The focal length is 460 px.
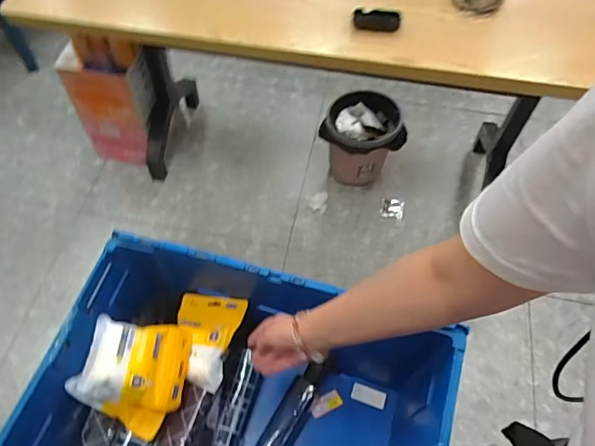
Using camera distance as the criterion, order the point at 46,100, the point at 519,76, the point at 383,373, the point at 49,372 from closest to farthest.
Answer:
1. the point at 49,372
2. the point at 383,373
3. the point at 519,76
4. the point at 46,100

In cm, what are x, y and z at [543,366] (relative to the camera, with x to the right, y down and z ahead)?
(70.5, 41.6, 136.7)

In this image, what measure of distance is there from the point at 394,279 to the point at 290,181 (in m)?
1.305

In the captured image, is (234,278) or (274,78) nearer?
(234,278)

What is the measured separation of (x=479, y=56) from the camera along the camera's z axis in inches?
41.47

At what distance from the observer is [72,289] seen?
1.474 m

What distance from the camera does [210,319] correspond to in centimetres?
80.0

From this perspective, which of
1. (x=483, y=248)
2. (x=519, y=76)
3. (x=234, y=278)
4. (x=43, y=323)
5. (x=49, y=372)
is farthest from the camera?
(x=43, y=323)

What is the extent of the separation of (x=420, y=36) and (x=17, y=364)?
1407 millimetres

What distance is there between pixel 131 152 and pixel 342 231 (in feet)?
2.688

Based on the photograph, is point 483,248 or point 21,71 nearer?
point 483,248

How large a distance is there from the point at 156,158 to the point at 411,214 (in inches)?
37.42

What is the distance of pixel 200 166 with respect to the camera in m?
1.738

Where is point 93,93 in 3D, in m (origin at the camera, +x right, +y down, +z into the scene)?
(-0.658, -0.414, 1.461)

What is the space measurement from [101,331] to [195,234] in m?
0.912

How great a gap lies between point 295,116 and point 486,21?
3.017 ft

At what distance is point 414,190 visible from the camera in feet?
5.738

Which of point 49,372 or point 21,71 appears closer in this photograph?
point 49,372

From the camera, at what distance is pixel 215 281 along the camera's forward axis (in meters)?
0.822

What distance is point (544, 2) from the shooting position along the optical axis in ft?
3.867

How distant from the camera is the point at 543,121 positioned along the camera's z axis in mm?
1873

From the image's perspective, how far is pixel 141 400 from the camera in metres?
0.690

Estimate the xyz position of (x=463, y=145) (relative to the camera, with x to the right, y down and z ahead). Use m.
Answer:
(0.642, -0.301, 1.880)
